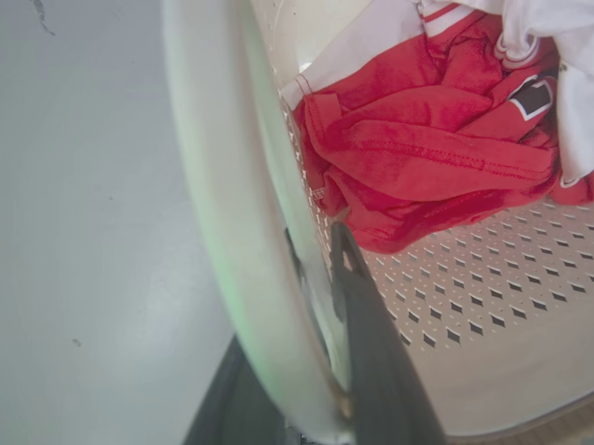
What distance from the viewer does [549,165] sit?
7.60 inches

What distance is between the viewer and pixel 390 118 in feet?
0.703

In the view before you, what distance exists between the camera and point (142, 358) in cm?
37.3

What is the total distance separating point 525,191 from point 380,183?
0.105 meters

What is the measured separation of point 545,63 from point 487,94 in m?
0.037

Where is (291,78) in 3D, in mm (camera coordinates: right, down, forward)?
(-4, -111, 232)

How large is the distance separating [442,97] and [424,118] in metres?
0.018

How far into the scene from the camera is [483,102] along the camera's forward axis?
19.8 cm

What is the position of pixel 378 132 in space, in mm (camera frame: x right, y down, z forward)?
(58, -63, 209)

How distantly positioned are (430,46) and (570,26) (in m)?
0.084

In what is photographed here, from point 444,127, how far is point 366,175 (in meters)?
0.066

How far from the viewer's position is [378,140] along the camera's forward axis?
210 millimetres

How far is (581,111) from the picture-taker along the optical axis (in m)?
0.161

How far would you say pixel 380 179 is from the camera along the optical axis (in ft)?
0.701

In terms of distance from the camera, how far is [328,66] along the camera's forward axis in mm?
230

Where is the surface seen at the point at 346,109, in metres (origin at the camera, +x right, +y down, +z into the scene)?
(0.039, -0.087, 0.231)

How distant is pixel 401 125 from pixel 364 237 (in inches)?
3.47

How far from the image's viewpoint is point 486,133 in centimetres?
19.7

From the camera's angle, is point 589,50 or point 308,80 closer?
point 589,50
